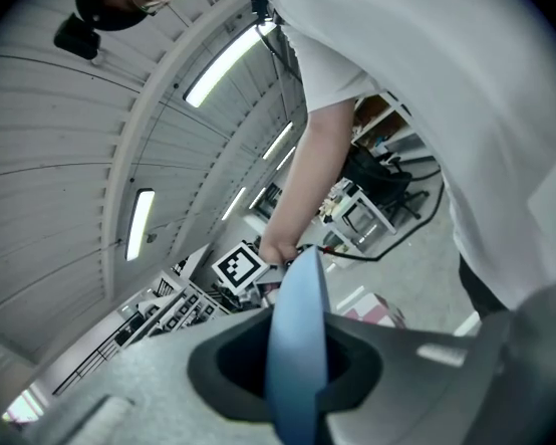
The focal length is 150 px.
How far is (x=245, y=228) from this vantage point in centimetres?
501.0

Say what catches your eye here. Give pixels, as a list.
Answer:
- plate (299, 300)

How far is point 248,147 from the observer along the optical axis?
3620mm

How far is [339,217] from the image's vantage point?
1.788 m

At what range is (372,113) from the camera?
2342 mm

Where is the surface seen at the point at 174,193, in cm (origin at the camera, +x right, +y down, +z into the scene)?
(-184.4, -54.6, 237.9)

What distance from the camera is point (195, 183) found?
9.201 feet

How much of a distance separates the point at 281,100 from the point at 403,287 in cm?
427.6

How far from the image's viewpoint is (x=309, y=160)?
248 millimetres

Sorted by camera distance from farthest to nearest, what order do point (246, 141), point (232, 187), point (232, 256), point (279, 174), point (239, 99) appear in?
point (279, 174)
point (232, 187)
point (246, 141)
point (239, 99)
point (232, 256)

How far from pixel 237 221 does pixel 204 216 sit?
4.180 ft

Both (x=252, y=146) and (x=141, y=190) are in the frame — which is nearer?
(x=141, y=190)

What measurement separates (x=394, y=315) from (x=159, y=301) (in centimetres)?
659.5

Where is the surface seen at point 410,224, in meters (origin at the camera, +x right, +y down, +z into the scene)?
(1.687, -0.002, 1.573)

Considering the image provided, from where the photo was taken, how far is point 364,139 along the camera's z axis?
3.267m

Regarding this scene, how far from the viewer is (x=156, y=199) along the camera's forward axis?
203.8cm

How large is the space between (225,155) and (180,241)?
2.359m

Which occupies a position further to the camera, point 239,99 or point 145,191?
point 239,99
